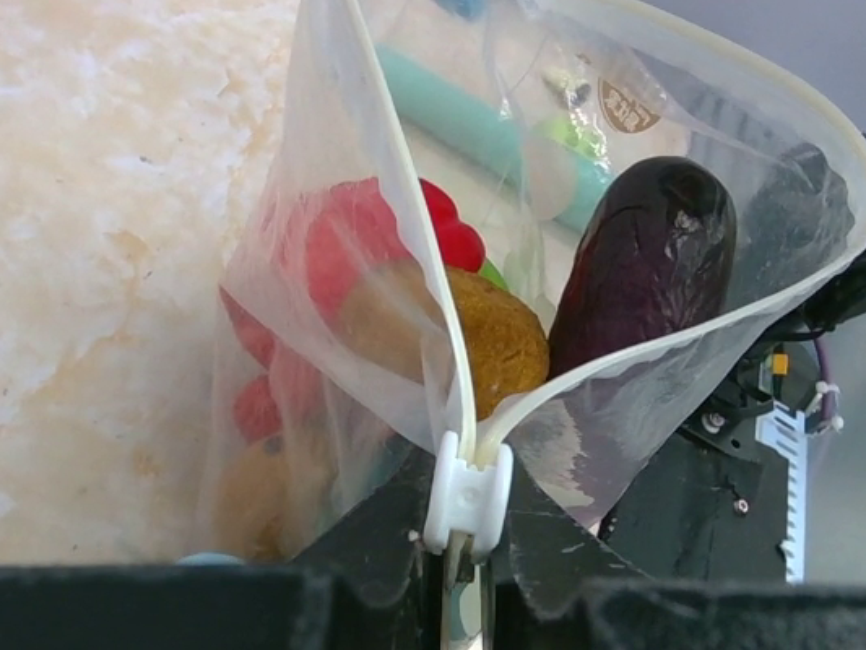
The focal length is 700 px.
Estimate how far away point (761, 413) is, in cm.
43.7
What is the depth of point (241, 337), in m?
0.329
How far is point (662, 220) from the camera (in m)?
0.187
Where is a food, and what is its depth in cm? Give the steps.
Pixel: (655, 252)
Edge pixels: (576, 254), (724, 302)
Size in pixels = sqrt((724 - 576)^2 + (302 - 254)^2) = 156 px
Physical size ≈ 4.3 cm
Depth = focal length * physical size / size in pixels = 700 * 4.3 / 156 = 19.3 cm
